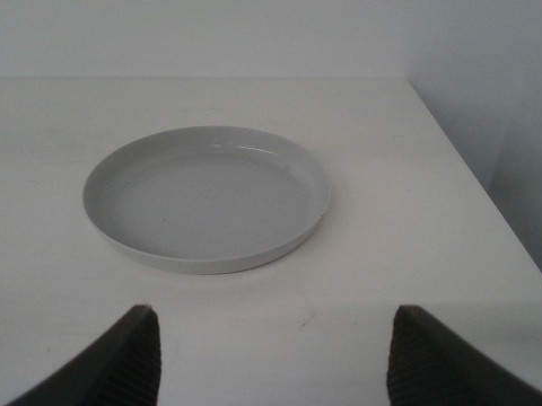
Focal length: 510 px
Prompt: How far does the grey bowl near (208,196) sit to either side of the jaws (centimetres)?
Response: Left by 4.2 centimetres

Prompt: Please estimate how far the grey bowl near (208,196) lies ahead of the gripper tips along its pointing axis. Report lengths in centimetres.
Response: 28.5 centimetres

